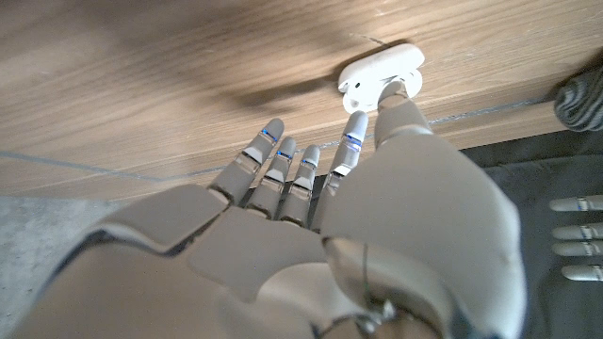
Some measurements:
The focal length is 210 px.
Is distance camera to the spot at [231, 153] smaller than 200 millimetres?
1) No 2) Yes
1) No
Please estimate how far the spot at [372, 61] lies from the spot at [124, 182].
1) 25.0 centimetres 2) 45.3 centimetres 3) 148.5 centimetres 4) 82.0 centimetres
2) 45.3 centimetres
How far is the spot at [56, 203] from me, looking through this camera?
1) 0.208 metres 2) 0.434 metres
2) 0.434 metres
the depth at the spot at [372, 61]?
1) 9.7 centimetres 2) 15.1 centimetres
2) 15.1 centimetres
